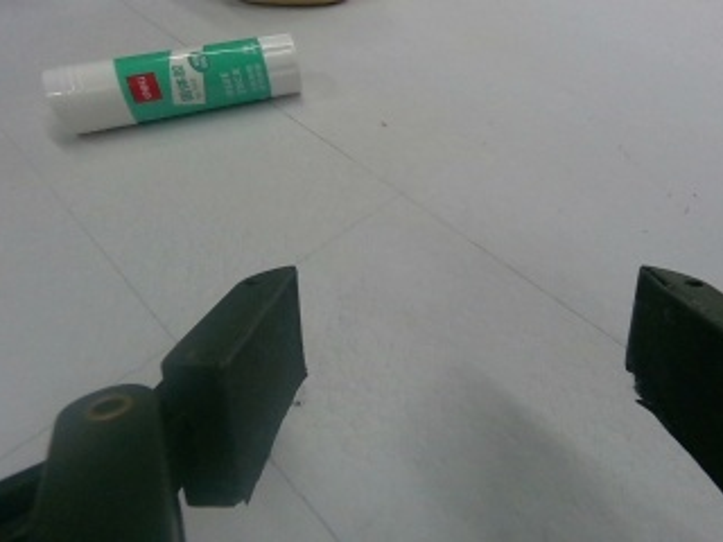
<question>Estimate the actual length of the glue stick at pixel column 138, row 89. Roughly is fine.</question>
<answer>about 10 cm</answer>
